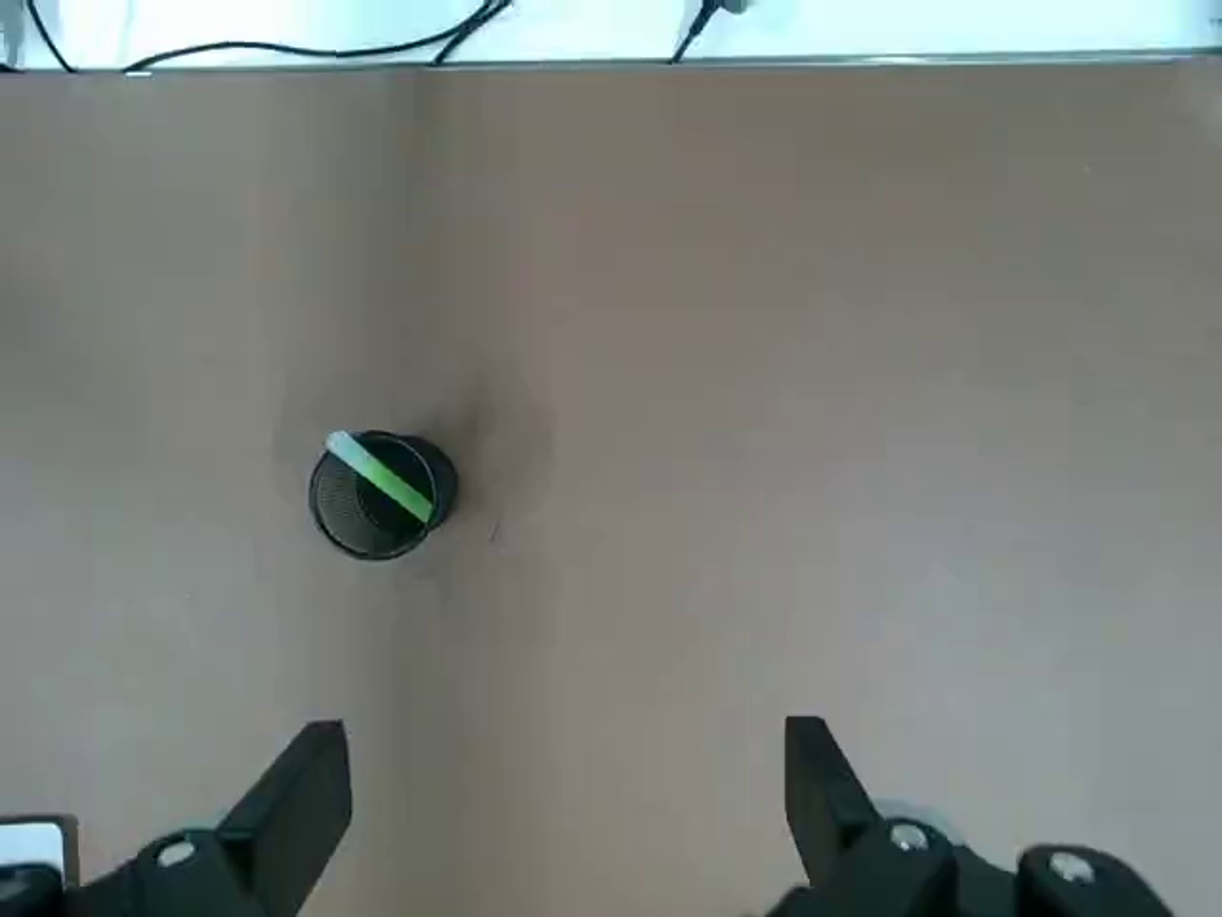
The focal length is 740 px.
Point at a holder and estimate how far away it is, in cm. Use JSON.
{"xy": [361, 522], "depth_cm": 57.6}
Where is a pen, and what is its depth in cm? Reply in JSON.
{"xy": [382, 478], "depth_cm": 52.7}
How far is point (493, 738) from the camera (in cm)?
61.1
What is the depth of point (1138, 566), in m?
0.611
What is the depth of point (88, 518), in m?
0.605
